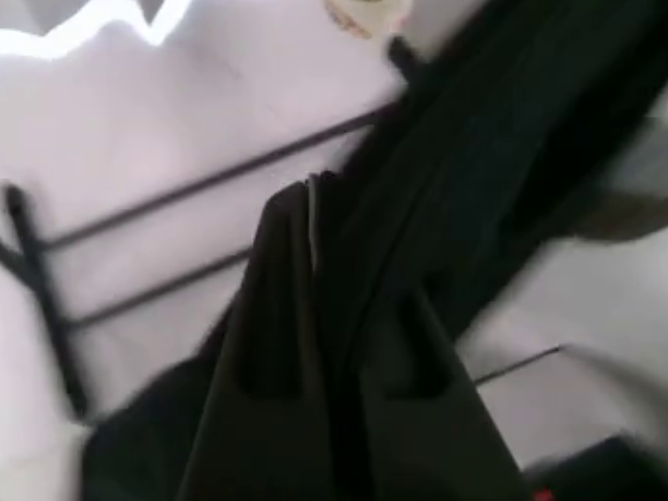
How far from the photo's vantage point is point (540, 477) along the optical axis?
2.165ft

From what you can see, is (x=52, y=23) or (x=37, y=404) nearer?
(x=37, y=404)

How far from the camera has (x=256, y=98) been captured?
3.679 feet

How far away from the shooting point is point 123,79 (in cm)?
111.4

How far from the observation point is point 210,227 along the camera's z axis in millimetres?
1018

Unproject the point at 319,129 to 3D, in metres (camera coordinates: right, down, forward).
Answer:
(-0.029, -0.214, 1.106)

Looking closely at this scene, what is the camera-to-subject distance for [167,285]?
0.973 m

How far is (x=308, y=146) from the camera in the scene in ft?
3.577

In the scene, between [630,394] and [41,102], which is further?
[41,102]

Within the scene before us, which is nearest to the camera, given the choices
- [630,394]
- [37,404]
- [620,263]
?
[630,394]

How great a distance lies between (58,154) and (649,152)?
35.38 inches

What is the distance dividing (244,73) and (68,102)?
0.328 m

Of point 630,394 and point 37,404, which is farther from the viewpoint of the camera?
point 37,404

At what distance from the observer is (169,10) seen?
3.883ft

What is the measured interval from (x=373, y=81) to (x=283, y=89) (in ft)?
0.546

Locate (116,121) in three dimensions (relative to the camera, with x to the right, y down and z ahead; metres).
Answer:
(-0.391, -0.230, 1.079)

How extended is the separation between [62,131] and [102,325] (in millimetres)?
373

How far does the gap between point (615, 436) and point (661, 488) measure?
64mm

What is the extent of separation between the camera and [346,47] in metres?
1.178

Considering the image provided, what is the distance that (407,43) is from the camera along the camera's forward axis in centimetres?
117.6

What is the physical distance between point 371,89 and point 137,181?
0.453 metres

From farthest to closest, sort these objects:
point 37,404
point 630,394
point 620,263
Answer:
point 620,263 → point 37,404 → point 630,394

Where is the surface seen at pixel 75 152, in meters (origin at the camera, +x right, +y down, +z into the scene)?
(-0.452, -0.171, 1.048)
